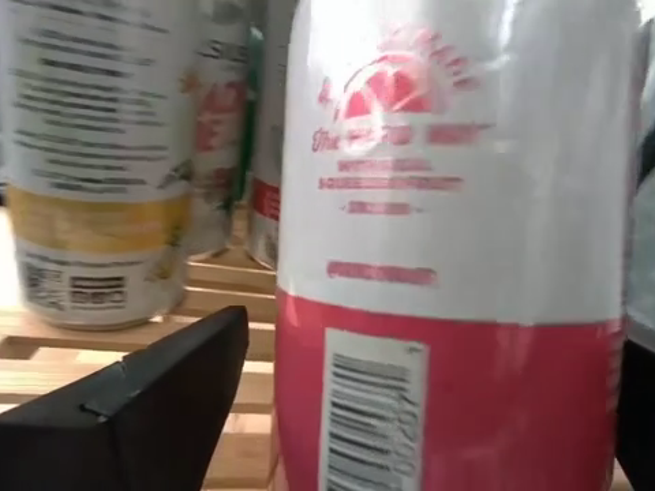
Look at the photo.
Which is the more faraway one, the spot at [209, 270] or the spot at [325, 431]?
the spot at [209, 270]

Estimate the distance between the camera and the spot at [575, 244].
6.2 centimeters

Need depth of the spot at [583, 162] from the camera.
6.2 centimeters

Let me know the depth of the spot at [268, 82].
19.2 centimeters

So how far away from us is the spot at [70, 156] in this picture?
14.0 centimeters

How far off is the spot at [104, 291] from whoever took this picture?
15.8 centimeters

